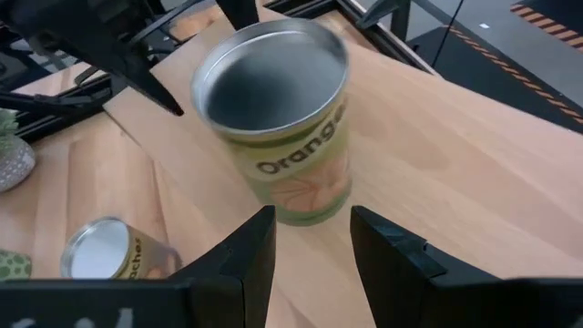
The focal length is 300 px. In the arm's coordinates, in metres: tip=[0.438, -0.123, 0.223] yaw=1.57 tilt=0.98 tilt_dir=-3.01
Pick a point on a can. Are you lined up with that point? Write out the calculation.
Can: pixel (283, 128)
Spot straight below the gripper: (334, 272)
Error right in the image: about -0.009 m
Error up in the image: about 0.027 m
Image right, in the arm's axes = (cos(yaw), sin(yaw)) = (cos(1.57), sin(1.57)) = (0.001, 1.000)
Image up, in the arm's axes = (-sin(yaw), cos(yaw)) = (-1.000, 0.001)
Move = error right * image right + error up * image up = -0.009 * (0.001, 1.000) + 0.027 * (-1.000, 0.001) = (-0.027, -0.009) m
New position = tip + move = (0.438, -0.123) + (-0.027, -0.009) = (0.411, -0.132) m
Distance to move = sqrt((-0.027)^2 + (-0.009)^2) = 0.028 m
Lined up (within 0.02 m)? 0.028 >= 0.02, so no
